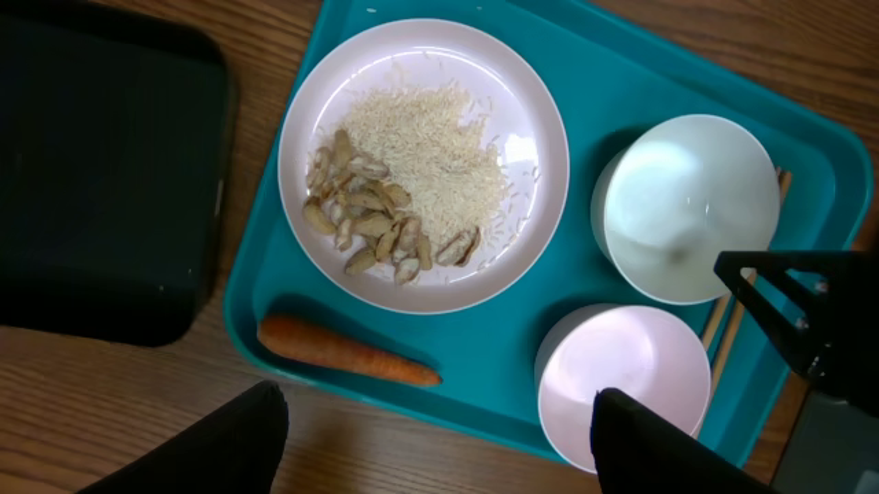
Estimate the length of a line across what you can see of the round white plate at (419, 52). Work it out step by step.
True size: about 18.5 cm
Edge pixels: (279, 166), (567, 166)
Apparent size = 567 - 279 = 288 px
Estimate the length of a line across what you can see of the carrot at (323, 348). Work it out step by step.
True size: about 12.6 cm
Edge pixels: (259, 328), (438, 384)
Apparent size = sqrt((438 - 259)^2 + (384 - 328)^2) = 188 px
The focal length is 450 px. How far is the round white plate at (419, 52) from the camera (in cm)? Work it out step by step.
Distance = focal length * true size / apparent size = 450 * 18.5 / 288 = 28.9 cm
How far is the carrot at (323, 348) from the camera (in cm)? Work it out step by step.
Distance = focal length * true size / apparent size = 450 * 12.6 / 188 = 30.2 cm
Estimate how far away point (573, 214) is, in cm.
32.1
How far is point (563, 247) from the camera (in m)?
0.324
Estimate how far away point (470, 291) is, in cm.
30.9
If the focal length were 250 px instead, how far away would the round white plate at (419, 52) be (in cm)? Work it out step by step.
Distance = focal length * true size / apparent size = 250 * 18.5 / 288 = 16.1 cm
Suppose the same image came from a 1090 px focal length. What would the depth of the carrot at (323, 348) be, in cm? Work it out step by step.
Distance = focal length * true size / apparent size = 1090 * 12.6 / 188 = 73.1 cm
